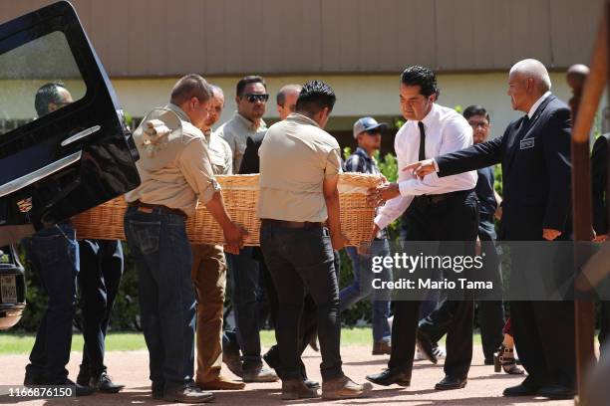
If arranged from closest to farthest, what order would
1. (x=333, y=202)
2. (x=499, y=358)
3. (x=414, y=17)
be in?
1. (x=333, y=202)
2. (x=499, y=358)
3. (x=414, y=17)

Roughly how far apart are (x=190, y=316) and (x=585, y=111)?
19.0 ft

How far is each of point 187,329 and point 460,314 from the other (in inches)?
88.9

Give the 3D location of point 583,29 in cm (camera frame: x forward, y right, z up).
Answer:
(3357, 457, 285)

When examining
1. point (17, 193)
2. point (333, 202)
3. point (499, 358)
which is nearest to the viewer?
point (17, 193)

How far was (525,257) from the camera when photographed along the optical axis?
44.1ft

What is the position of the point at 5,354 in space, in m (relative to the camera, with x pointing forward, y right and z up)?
(19.90, -2.91, -1.48)

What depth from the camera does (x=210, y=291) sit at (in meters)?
14.7

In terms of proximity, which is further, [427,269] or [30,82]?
[427,269]

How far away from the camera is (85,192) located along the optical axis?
11.8 m

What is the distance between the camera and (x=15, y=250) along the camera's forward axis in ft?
42.7

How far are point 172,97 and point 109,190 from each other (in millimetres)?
1925

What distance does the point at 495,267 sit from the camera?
16.8 meters

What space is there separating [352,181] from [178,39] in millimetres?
20011

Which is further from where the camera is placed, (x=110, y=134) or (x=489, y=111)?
(x=489, y=111)

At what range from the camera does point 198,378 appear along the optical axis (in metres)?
14.5

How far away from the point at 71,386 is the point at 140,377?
234cm

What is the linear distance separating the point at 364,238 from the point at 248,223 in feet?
2.67

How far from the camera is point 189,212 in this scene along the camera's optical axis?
13.4m

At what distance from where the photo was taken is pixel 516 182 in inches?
535

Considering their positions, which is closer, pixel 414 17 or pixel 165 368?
pixel 165 368

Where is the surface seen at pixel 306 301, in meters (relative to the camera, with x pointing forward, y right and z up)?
(14.97, 0.01, -0.72)

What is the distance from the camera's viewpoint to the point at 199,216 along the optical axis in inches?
549
